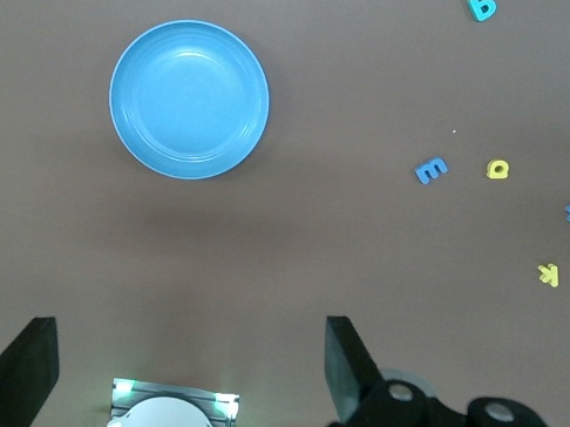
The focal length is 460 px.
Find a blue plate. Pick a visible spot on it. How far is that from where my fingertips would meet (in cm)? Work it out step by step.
Where the fingertips would meet: pixel (193, 326), depth ≈ 16.4 cm
Blue plate: pixel (188, 95), depth ≈ 57.8 cm
Ahead = object depth - fingertip depth = 57.8 - 16.4 = 41.4 cm
Right of the fingertips ≈ -3.2 cm
Down from the fingertips ≈ -13.6 cm
Straight-line distance = √(ahead² + right² + down²) = √(41.4² + (-3.2)² + (-13.6)²) = 43.7 cm
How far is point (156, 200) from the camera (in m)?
0.618
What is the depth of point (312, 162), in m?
0.601
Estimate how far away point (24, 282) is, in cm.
65.2
